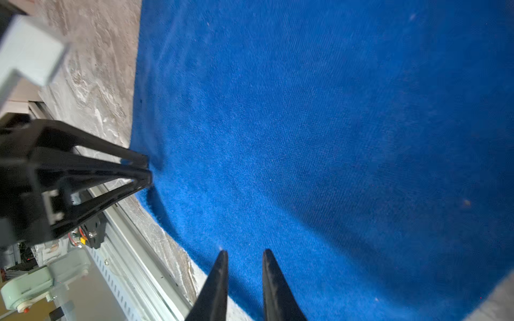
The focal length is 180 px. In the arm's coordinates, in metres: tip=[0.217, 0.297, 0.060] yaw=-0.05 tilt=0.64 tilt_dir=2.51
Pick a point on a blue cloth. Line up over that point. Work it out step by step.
Blue cloth: at (324, 127)
Where the gripper would land: (274, 225)
Gap right in the image ≈ 0.030 m
Gap up in the image ≈ 0.065 m
Image right, in the arm's axes = (cos(yaw), sin(yaw)) = (cos(-0.05), sin(-0.05)) = (0.999, -0.050)
Image up, in the arm's axes = (-sin(yaw), cos(yaw)) = (0.050, 0.999)
Move = gap right × image right + gap up × image up = 0.030 × (0.999, -0.050) + 0.065 × (0.050, 0.999) = (0.033, 0.063) m
Goal = tip + move = (0.217, 0.297) + (0.033, 0.063) = (0.250, 0.360) m
Length of the move = √(0.033² + 0.063²) = 0.071 m
Lined up before the move (within 0.02 m)? 0.071 ≥ 0.02, so no
